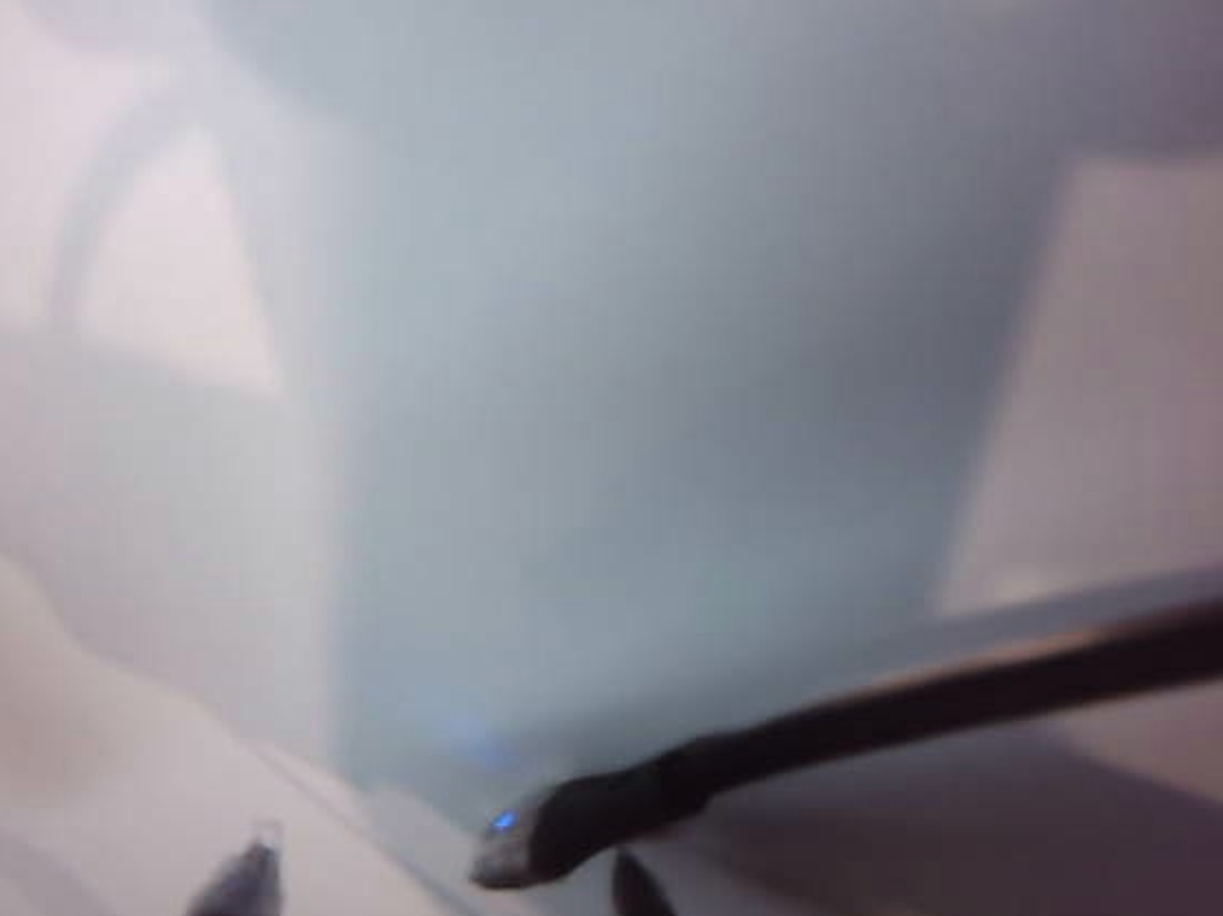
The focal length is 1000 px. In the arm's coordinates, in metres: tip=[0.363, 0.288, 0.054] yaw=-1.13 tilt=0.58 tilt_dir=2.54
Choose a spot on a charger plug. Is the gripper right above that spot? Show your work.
Charger plug: pixel (552, 824)
Going straight down, the gripper lands at: (542, 705)
Error right in the picture ≈ 0.006 m
Error up in the picture ≈ -0.007 m
Picture right, in the arm's axes = (cos(yaw), sin(yaw)) = (cos(-1.13), sin(-1.13)) = (0.427, -0.904)
Picture up, in the arm's axes = (-sin(yaw), cos(yaw)) = (0.904, 0.427)
Move = error right × picture right + error up × picture up = 0.006 × (0.427, -0.904) + (-0.007) × (0.904, 0.427) = (-0.004, -0.008) m
Goal = tip + move = (0.363, 0.288) + (-0.004, -0.008) = (0.359, 0.280) m
Distance to move = √((-0.004)² + (-0.008)²) = 0.009 m
Lined up (within 0.02 m)? 0.009 < 0.02, so yes
